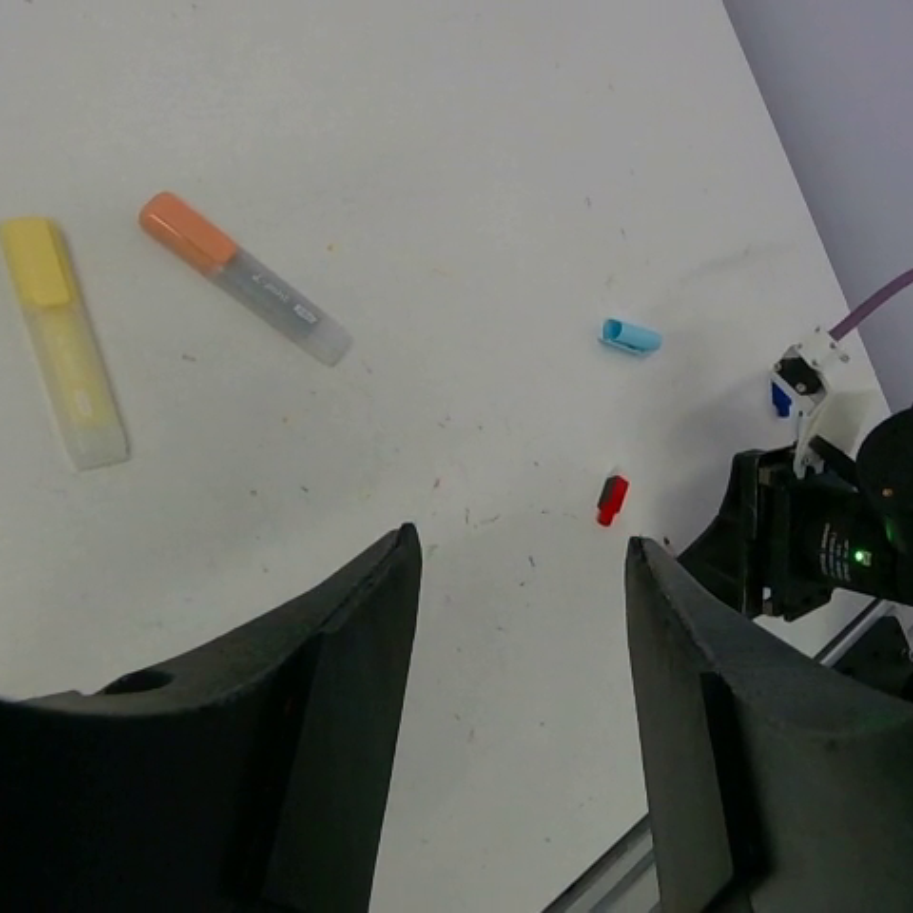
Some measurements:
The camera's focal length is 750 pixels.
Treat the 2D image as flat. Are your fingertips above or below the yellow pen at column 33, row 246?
In the 2D image, the fingertips are below the yellow pen at column 33, row 246.
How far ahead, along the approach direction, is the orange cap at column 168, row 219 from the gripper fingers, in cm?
24.4 cm.
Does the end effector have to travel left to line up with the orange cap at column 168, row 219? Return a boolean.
True
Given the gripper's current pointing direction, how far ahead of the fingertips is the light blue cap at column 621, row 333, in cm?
32.4 cm in the pointing direction.
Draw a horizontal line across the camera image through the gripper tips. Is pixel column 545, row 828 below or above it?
In the camera image, pixel column 545, row 828 is below the gripper tips.
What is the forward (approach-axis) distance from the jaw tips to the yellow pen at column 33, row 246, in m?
The yellow pen at column 33, row 246 is 0.203 m ahead.
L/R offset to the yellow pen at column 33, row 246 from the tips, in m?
Something like 0.232 m to the left.
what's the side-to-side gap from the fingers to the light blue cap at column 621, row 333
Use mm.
50 mm to the right, more or less.
